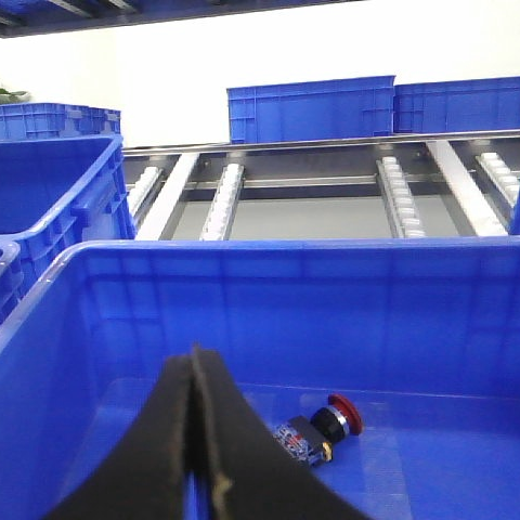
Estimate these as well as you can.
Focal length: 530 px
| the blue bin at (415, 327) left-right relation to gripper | right |
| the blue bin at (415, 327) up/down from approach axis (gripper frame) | 155 millimeters down |
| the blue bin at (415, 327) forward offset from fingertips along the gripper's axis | 312 millimeters |
